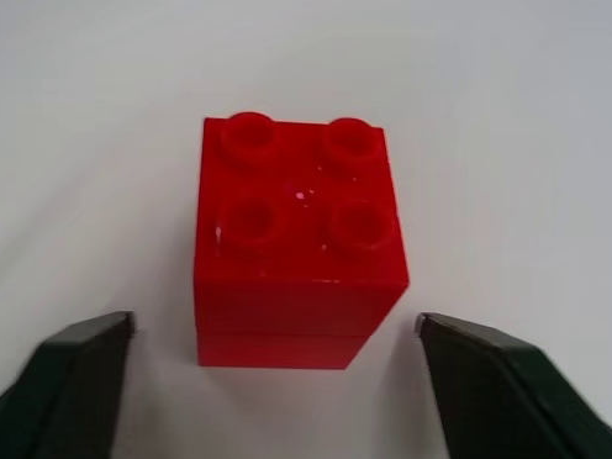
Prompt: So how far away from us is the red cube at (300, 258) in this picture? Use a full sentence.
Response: Along the camera's viewing axis, the red cube at (300, 258) is 7.5 centimetres out.

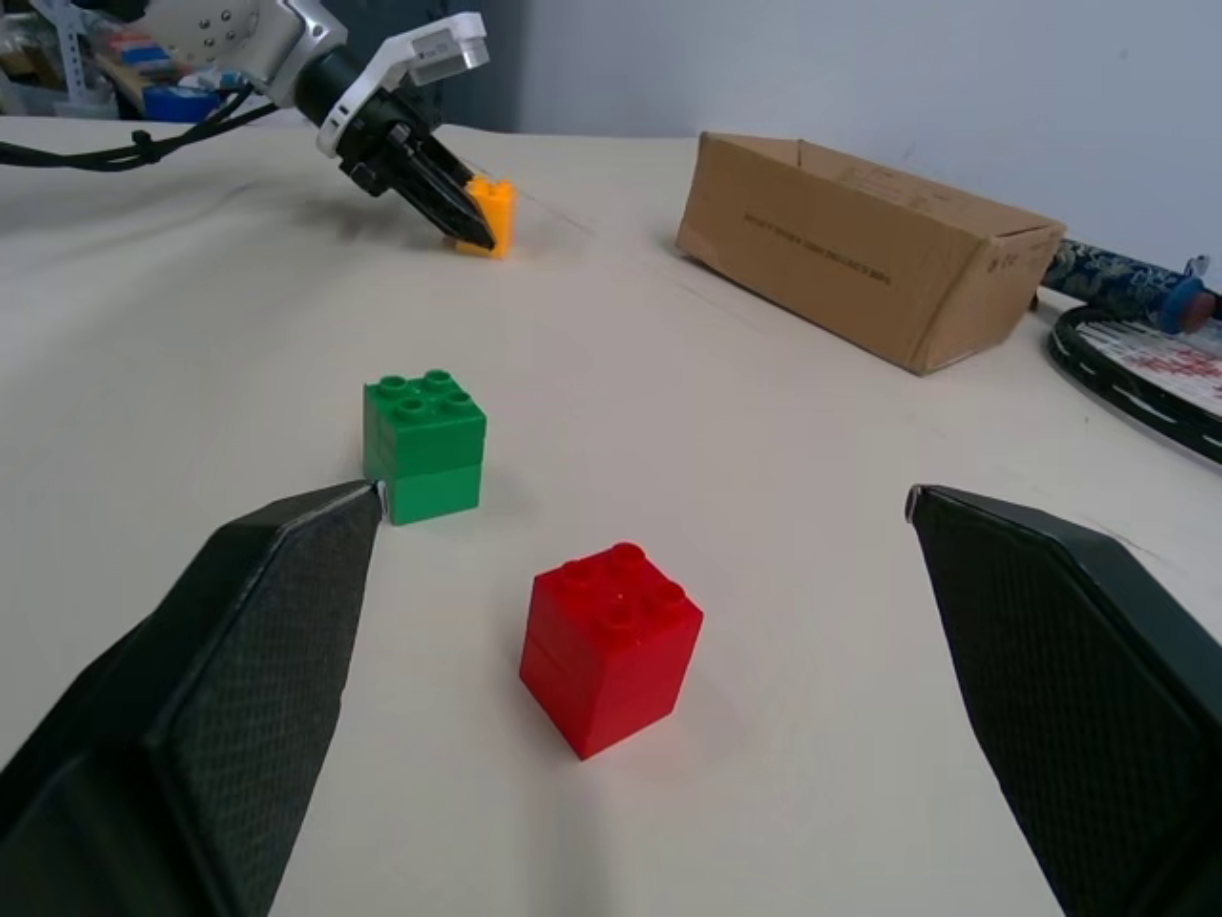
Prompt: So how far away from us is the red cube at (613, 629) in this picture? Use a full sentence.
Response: Along the camera's viewing axis, the red cube at (613, 629) is 16.9 centimetres out.

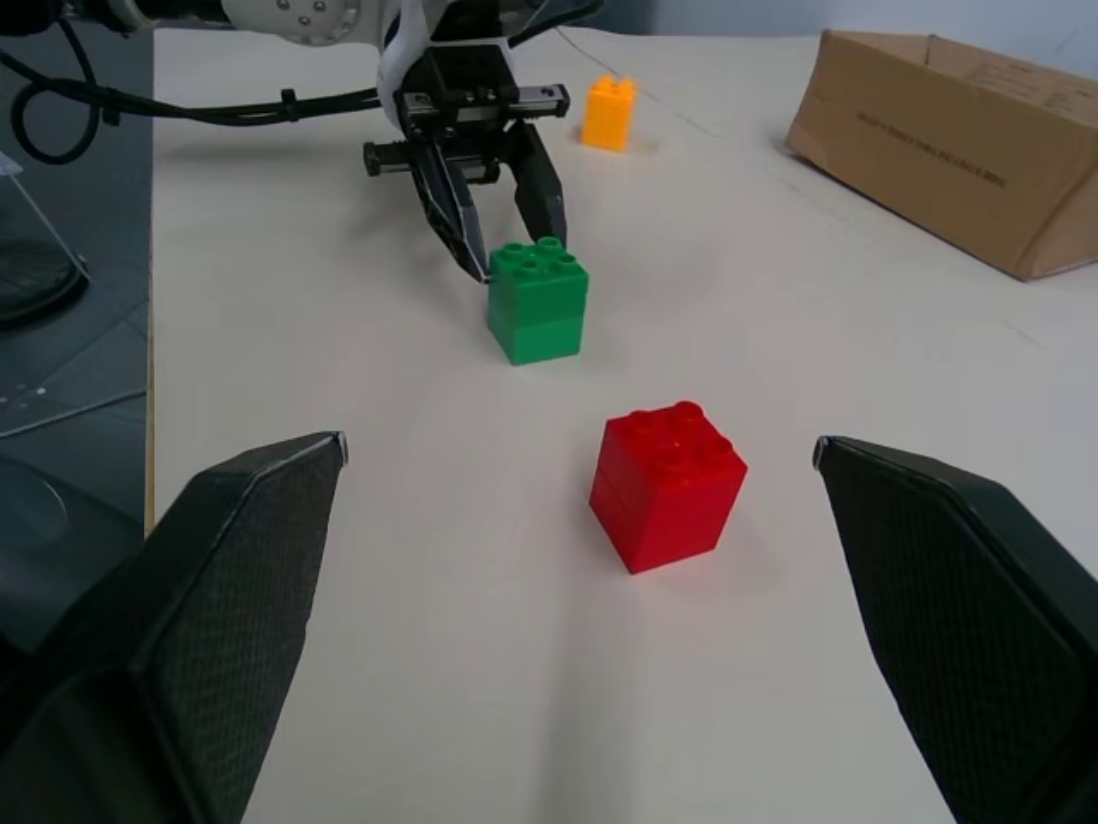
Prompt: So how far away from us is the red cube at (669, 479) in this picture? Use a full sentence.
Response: Along the camera's viewing axis, the red cube at (669, 479) is 18.2 centimetres out.

